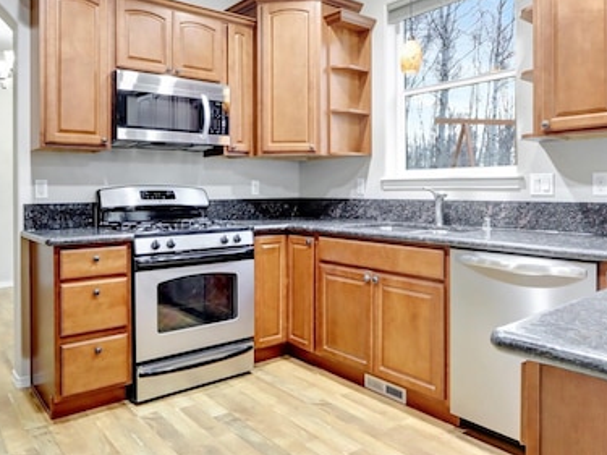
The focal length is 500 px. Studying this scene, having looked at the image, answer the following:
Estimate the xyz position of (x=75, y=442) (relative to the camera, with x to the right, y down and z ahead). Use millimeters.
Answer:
(-1026, 957, 2290)

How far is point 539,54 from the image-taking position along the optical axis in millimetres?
2298

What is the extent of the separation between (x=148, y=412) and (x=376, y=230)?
152cm

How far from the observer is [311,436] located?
2379 mm

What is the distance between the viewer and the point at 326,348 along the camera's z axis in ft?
10.2

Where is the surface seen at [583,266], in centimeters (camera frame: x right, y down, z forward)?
(105, 14, 197)

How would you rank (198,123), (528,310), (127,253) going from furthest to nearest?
(198,123) > (127,253) > (528,310)

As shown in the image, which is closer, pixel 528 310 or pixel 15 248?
pixel 528 310

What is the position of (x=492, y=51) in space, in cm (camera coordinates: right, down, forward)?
(114, -108, 304)

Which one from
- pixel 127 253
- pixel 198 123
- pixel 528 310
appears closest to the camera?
pixel 528 310

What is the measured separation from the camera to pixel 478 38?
10.2 ft

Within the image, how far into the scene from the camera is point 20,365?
2.90 metres

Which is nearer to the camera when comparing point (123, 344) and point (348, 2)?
point (123, 344)

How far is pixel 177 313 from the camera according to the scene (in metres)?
2.84

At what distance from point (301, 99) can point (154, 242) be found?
1418mm

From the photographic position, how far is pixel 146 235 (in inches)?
105

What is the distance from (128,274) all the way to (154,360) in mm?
493

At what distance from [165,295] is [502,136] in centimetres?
215

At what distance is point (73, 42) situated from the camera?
2675 millimetres

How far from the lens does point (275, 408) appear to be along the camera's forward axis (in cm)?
266

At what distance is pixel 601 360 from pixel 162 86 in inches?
110

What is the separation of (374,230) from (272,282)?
0.81 meters
